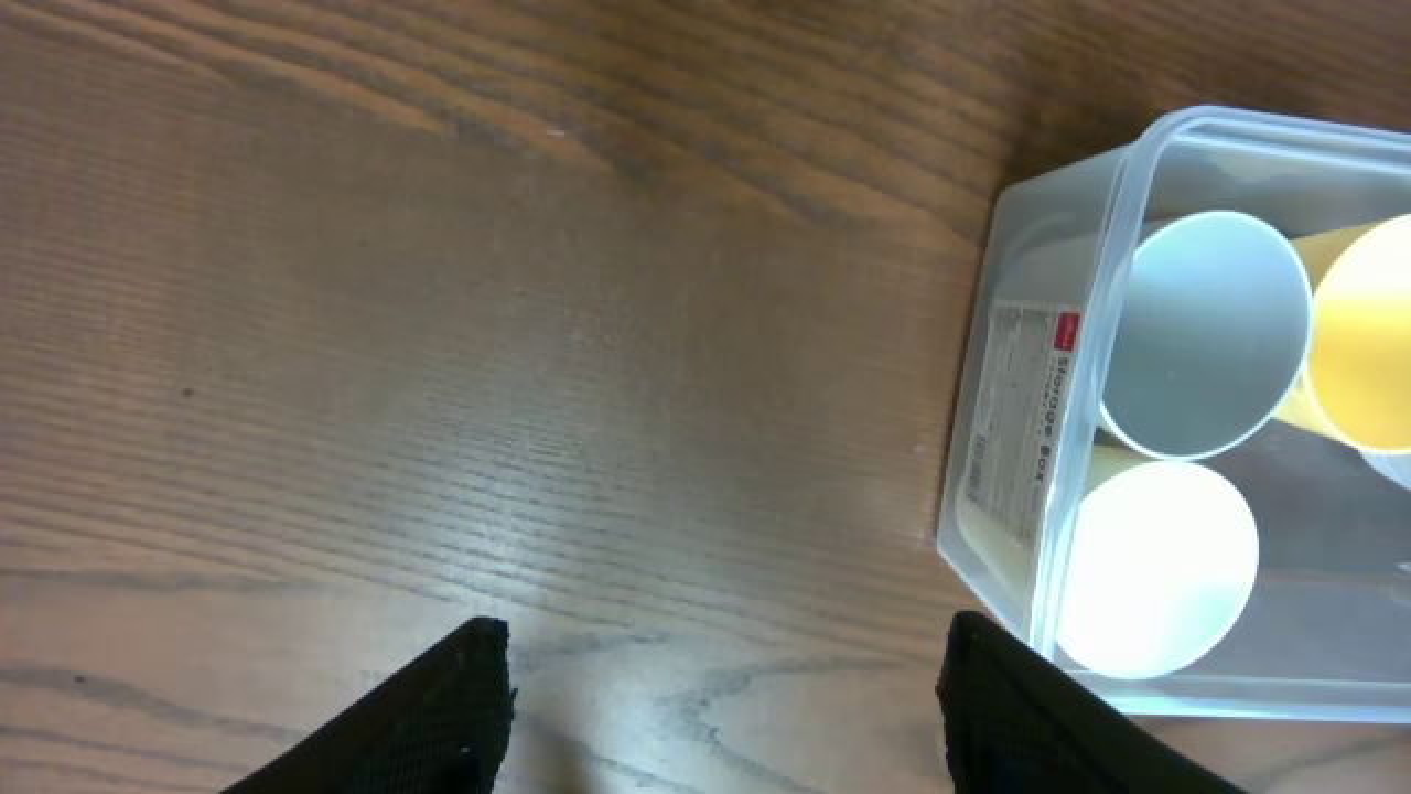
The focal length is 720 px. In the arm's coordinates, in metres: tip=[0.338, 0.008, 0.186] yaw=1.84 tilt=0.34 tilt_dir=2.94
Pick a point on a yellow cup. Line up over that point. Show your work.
Yellow cup: at (1350, 400)
Going straight down, the gripper lands at: (630, 407)
Error right in the picture: about 0.234 m
Error up in the picture: about 0.013 m
Picture right, in the arm's axes = (cos(yaw), sin(yaw)) = (cos(1.84), sin(1.84)) = (-0.266, 0.964)
Picture up, in the arm's axes = (-sin(yaw), cos(yaw)) = (-0.964, -0.266)
Move = error right * picture right + error up * picture up = 0.234 * (-0.266, 0.964) + 0.013 * (-0.964, -0.266) = (-0.075, 0.222) m
Goal = tip + move = (0.338, 0.008) + (-0.075, 0.222) = (0.263, 0.230) m
Length of the move = sqrt((-0.075)^2 + 0.222^2) = 0.234 m
Already lined up (within 0.02 m)? 0.234 >= 0.02, so no
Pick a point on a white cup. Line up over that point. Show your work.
White cup: at (1162, 561)
Going straight down, the gripper lands at: (630, 407)
Error right in the picture: about 0.167 m
Error up in the picture: about -0.038 m
Picture right, in the arm's axes = (cos(yaw), sin(yaw)) = (cos(1.84), sin(1.84)) = (-0.266, 0.964)
Picture up, in the arm's axes = (-sin(yaw), cos(yaw)) = (-0.964, -0.266)
Move = error right * picture right + error up * picture up = 0.167 * (-0.266, 0.964) + (-0.038) * (-0.964, -0.266) = (-0.008, 0.171) m
Goal = tip + move = (0.338, 0.008) + (-0.008, 0.171) = (0.330, 0.179) m
Length of the move = sqrt((-0.008)^2 + 0.171^2) = 0.171 m
Already lined up (within 0.02 m)? 0.171 >= 0.02, so no
